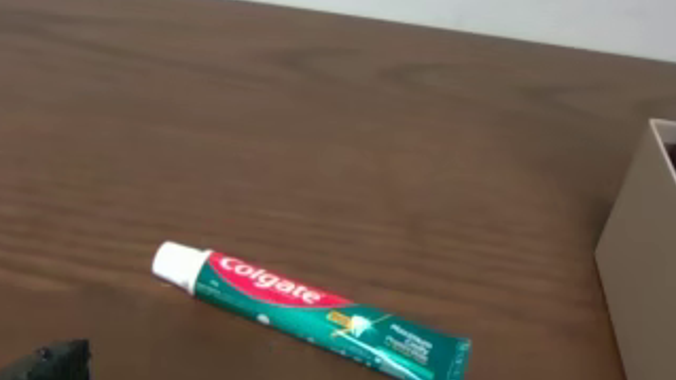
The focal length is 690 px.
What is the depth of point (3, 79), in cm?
43.4
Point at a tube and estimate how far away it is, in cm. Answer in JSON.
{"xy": [350, 327], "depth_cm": 29.8}
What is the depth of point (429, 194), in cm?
41.1
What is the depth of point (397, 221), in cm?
38.5
